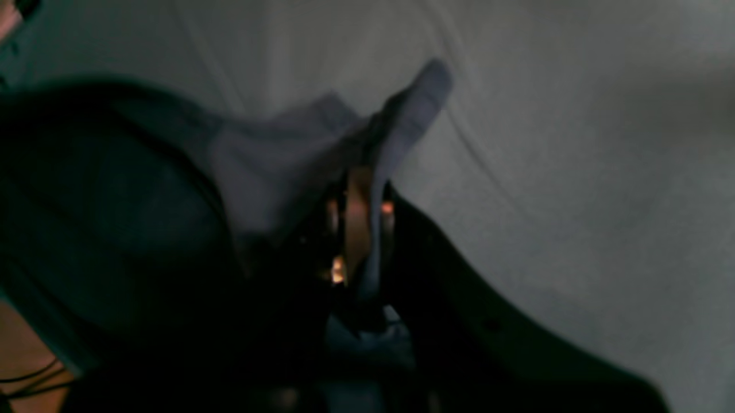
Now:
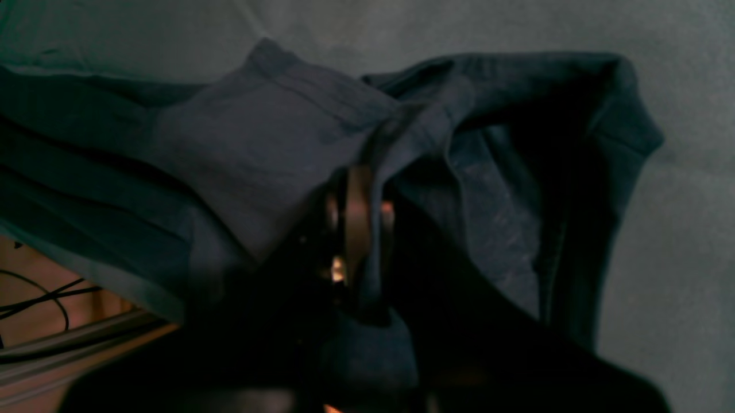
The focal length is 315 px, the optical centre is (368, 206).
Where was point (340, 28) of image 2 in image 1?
hidden
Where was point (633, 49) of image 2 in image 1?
[615, 337]
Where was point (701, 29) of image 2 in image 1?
[674, 336]
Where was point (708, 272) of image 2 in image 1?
out of view
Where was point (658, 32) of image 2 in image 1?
[637, 328]
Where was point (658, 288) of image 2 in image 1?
out of view
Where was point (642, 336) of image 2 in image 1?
out of view
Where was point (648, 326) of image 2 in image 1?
out of view
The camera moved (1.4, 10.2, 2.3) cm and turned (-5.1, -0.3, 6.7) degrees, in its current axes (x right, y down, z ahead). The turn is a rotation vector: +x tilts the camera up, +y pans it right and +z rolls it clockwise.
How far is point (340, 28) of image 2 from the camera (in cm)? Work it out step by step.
In image 1: hidden, so can't triangulate
Depth: about 17.6 cm
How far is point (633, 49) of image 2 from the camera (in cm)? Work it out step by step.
In image 1: (615, 337)
Lens distortion: small
Without the rotation = (615, 337) rotated by (5.1, 0.3, -6.7) degrees = (622, 277)
Shift in y = 277 - 49 = 228 px
Pixels from centre = 277 - 206 = 71 px
Depth = (focal length * move down - pixels from centre * move ahead) / shift = (315 * 10.2 - 71 * 2.3) / 228 = (3213 - 163.3) / 228 = 3049.7 / 228 = 13.4 cm
